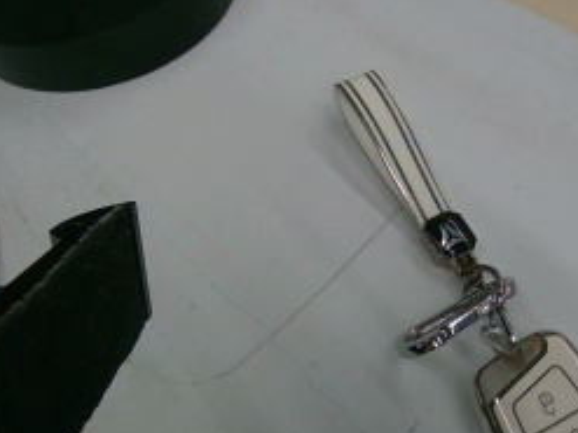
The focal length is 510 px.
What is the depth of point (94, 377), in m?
0.076
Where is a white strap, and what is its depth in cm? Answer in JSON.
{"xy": [368, 104], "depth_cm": 20.3}
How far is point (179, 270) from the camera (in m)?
0.192
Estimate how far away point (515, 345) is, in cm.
15.9
